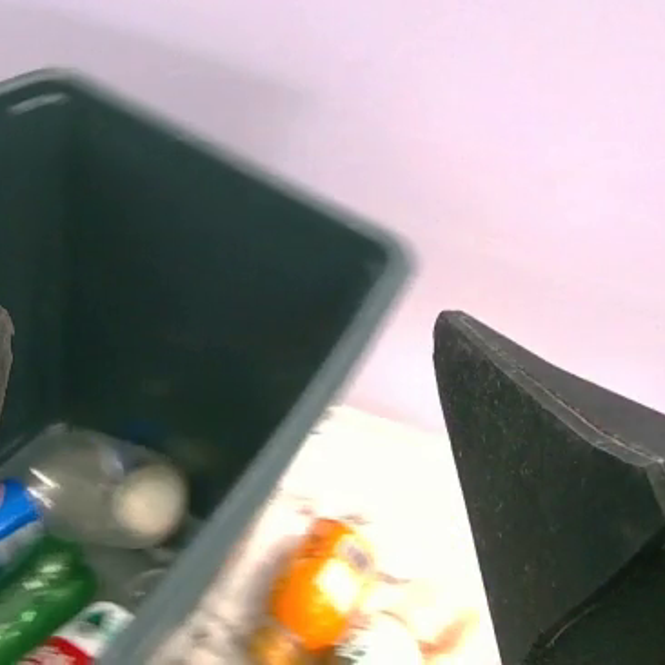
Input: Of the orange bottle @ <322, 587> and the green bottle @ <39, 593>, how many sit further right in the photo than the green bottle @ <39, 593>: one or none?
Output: One
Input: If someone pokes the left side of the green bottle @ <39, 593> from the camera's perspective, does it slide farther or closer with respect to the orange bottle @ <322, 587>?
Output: Closer
